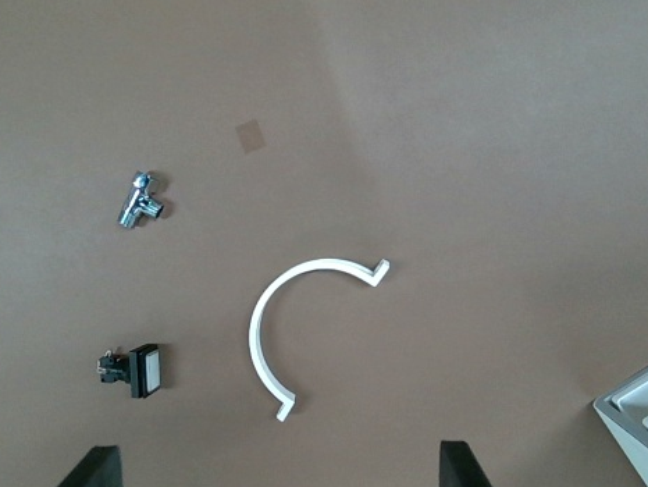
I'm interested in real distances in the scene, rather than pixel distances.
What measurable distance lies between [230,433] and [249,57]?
15.63 inches

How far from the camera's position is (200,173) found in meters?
0.561

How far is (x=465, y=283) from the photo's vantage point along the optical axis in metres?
0.562

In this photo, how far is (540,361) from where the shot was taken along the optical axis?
565 millimetres

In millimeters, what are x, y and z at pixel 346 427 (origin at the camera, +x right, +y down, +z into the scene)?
(24, 198, 575)

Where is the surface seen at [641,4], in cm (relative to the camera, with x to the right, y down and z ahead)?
(31.6, -23.7, 53.9)

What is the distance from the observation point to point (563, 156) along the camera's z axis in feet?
1.807

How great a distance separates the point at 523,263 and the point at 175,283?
364 mm

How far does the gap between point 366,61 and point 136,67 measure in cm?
23.6

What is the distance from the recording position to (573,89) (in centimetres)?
54.6

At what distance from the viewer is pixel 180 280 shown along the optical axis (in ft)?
1.865

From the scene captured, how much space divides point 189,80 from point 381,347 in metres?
0.342

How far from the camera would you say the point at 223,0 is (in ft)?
1.799

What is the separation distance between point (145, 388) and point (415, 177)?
0.353m

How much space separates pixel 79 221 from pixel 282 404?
0.290 m

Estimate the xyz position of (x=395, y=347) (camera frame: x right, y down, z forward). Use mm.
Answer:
(75, 109, 568)

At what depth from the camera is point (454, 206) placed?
0.557 metres

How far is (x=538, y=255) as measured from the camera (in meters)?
0.558
